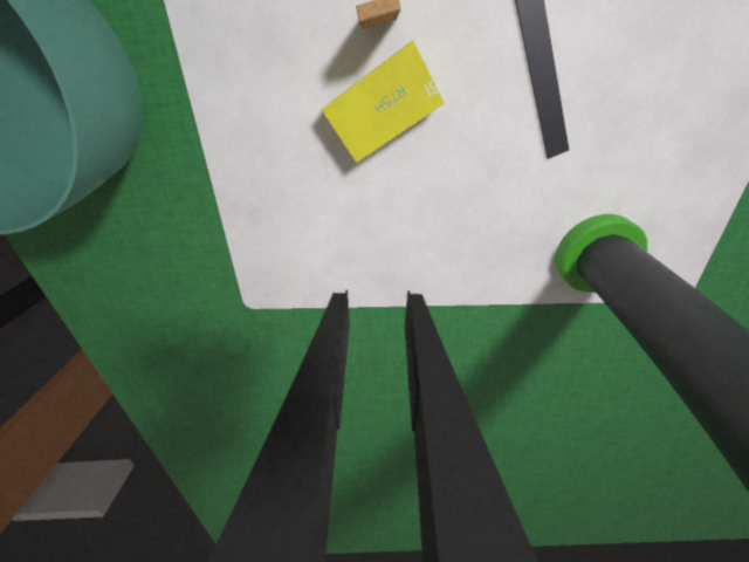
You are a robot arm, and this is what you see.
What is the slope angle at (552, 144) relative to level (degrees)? 1
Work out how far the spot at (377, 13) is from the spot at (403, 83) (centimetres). 6
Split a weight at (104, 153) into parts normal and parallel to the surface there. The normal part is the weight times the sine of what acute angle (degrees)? 6
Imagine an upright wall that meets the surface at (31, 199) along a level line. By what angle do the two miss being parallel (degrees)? 7
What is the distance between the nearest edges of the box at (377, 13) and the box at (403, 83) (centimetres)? 2
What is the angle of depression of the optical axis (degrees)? 59
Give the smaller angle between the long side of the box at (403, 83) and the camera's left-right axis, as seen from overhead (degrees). 33
